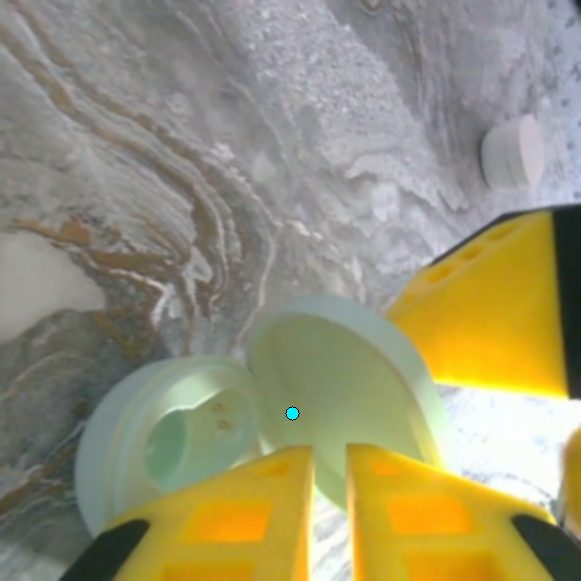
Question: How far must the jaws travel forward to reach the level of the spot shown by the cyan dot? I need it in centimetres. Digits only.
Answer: 1.3

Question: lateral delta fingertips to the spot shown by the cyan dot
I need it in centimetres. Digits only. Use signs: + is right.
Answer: -0.8

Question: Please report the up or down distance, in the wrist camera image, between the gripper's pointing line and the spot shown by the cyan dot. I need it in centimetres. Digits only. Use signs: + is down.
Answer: -0.3

